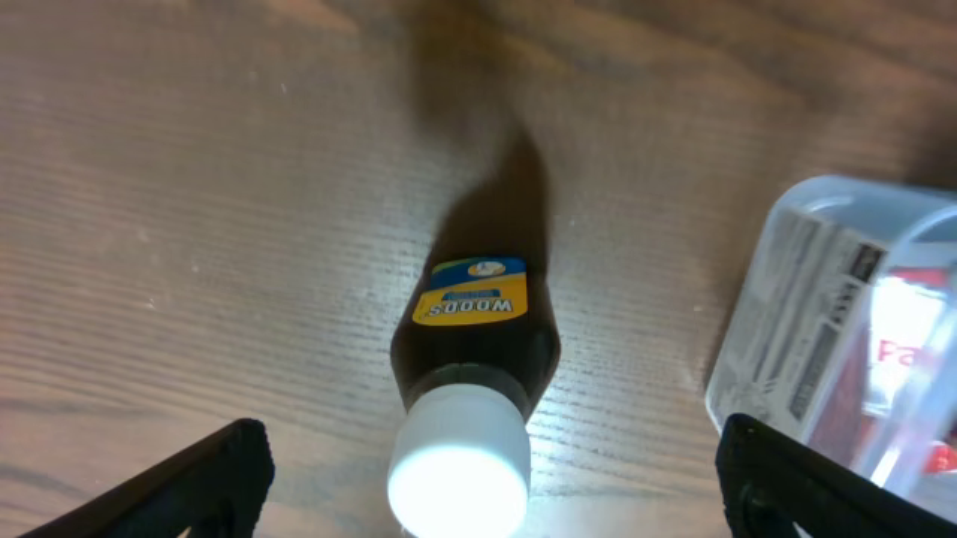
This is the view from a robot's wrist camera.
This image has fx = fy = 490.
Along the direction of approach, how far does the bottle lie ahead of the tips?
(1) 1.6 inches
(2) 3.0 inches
(1) 1.6 inches
